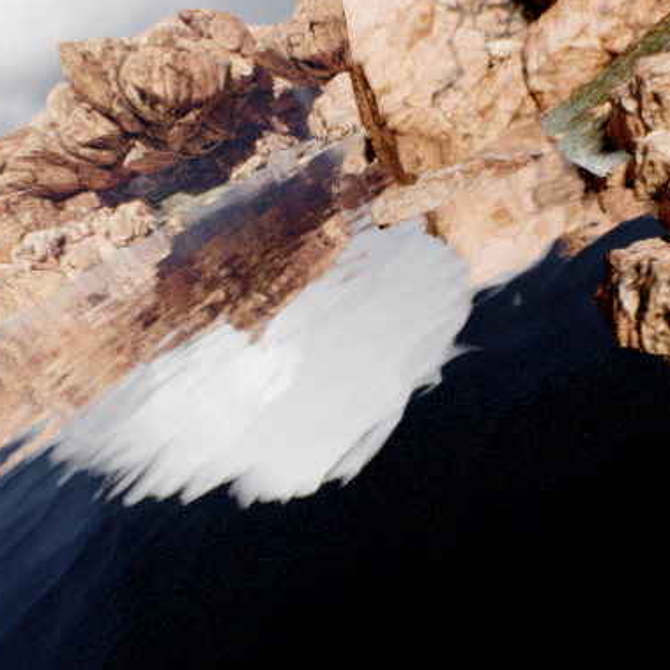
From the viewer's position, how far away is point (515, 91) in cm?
4971

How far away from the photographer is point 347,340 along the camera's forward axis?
97.4ft

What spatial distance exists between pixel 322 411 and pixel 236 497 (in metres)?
5.02

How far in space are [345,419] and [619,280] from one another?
37.7ft

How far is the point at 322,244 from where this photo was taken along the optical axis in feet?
160

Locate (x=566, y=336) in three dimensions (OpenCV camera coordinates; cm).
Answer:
(841, 0, 2044)

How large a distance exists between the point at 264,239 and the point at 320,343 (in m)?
35.4

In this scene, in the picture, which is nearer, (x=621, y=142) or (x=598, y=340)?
(x=598, y=340)

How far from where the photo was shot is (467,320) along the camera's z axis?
2505cm

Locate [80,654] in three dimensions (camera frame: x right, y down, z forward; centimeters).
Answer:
(-824, 1029, 1936)

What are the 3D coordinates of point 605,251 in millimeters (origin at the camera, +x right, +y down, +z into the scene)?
(11703, -3647, 24052)

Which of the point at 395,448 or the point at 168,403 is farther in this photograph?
the point at 168,403

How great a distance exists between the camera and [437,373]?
2269 centimetres

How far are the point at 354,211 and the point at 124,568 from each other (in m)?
38.9

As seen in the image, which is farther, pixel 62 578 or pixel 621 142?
pixel 621 142

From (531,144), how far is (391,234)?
45.3 feet

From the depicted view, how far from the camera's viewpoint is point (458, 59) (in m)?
55.8

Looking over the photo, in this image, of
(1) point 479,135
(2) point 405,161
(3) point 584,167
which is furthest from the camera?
(2) point 405,161

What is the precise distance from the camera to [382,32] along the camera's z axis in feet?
186

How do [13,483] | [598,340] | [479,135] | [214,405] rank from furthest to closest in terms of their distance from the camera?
[479,135], [13,483], [214,405], [598,340]

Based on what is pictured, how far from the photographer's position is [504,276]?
26.7m

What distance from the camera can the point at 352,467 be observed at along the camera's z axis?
20.4 metres

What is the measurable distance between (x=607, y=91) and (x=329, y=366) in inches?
1184
